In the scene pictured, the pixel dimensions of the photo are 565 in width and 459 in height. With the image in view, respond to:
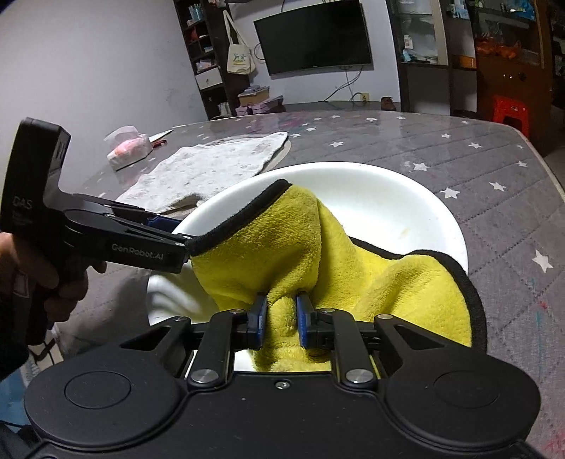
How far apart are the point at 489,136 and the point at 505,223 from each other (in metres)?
0.28

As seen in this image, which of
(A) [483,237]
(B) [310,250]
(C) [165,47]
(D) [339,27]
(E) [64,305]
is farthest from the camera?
(C) [165,47]

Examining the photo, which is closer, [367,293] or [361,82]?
[367,293]

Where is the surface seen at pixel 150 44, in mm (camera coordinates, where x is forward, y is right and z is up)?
(1791, -1252, 1804)

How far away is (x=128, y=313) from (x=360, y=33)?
2.42m

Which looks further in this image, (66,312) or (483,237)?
(483,237)

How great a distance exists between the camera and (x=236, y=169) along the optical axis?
417mm

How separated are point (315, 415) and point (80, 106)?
7.832 ft

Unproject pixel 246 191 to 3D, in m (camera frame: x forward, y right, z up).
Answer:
(0.262, -0.036, 0.043)

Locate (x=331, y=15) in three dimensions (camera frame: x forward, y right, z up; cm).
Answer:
(164.0, 41.6, 186.6)

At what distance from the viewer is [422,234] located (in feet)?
0.58

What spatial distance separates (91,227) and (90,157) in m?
2.19

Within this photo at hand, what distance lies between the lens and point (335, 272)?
12.6cm

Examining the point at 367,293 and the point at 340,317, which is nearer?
the point at 340,317

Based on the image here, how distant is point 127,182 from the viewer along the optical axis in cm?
52.9

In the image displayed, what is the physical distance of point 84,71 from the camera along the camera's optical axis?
1.37m

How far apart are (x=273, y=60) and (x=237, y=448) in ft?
9.10

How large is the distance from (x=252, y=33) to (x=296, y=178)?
268.2cm

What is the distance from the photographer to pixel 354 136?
428 millimetres

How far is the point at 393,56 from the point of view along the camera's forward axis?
1.68m

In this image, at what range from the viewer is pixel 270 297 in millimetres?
116

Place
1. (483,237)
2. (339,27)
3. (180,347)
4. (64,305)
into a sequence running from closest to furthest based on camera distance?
1. (180,347)
2. (64,305)
3. (483,237)
4. (339,27)

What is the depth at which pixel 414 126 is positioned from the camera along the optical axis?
0.42 metres
